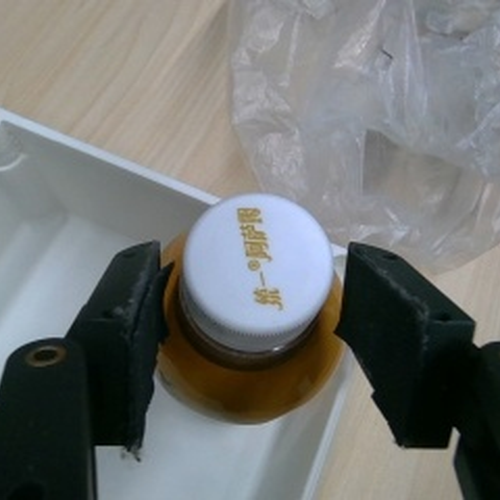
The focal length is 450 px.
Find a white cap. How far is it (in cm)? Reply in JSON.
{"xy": [259, 271], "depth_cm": 7.1}
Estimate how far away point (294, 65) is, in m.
0.23
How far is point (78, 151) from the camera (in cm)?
20.0
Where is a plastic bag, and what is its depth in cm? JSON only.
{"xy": [417, 107], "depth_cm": 23.7}
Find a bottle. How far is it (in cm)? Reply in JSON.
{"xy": [253, 346], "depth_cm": 7.5}
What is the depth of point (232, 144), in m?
0.29
